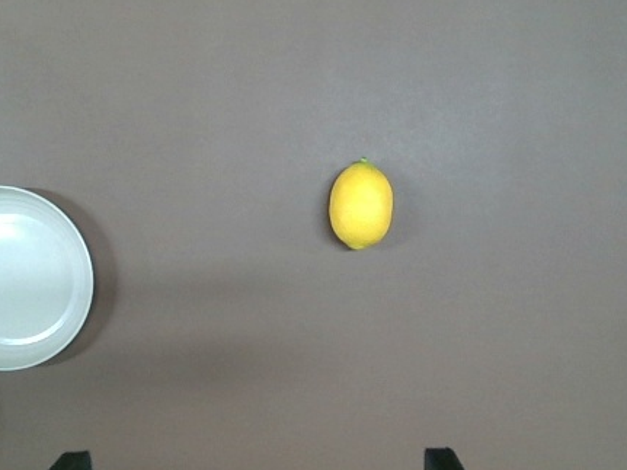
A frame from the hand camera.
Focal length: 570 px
Input: Please tell me the depth of the surface at <42, 70> as seen from the camera.
A) 23.6 inches
B) 16.3 inches
Output: A) 23.6 inches
Input: Camera-to-surface at <96, 149> range?
A) 8.3 inches
B) 16.8 inches
C) 23.9 inches
D) 11.8 inches
Output: C) 23.9 inches
Input: i need the depth for the surface at <488, 453>
A) 25.1 inches
B) 52.7 inches
Output: A) 25.1 inches
Input: The surface at <392, 322> — depth?
A) 5.6 inches
B) 11.7 inches
C) 24.7 inches
D) 2.7 inches
Output: C) 24.7 inches
Input: What's the camera's distance to the surface at <136, 127>?
A) 42.7 inches
B) 23.9 inches
Output: B) 23.9 inches
Input: How much distance separates the camera from the surface at <179, 79>?
A) 85.9 inches
B) 163.1 inches
C) 45.2 inches
D) 23.8 inches
Output: D) 23.8 inches
Input: Report the point-to-point distance between the surface at <392, 322> and the surface at <42, 70>.
A) 9.8 inches
B) 18.4 inches
Output: B) 18.4 inches
Input: What's the depth of the surface at <69, 16> in this frame?
A) 33.6 inches
B) 23.5 inches
Output: B) 23.5 inches
